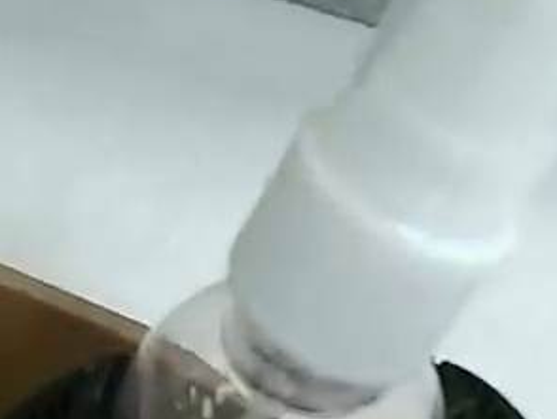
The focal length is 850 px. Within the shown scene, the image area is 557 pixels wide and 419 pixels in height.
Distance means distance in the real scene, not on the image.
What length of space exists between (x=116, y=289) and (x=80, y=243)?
0.060ft

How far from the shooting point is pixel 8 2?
0.993 feet

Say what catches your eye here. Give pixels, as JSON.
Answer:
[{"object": "capped bottle", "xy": [362, 273]}]

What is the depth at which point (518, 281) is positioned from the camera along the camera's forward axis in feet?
0.869

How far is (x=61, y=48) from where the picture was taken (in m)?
0.294

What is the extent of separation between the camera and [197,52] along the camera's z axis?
0.310 meters

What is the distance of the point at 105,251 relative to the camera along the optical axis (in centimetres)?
24.7

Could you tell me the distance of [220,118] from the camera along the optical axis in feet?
0.955

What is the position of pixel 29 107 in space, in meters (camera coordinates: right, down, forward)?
(-0.080, -0.033, 0.274)

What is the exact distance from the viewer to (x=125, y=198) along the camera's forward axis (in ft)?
0.852

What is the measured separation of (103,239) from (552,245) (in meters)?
0.141

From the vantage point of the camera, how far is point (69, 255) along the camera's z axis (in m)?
0.243

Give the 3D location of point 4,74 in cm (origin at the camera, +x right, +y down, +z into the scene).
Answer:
(-9.0, -4.4, 28.0)
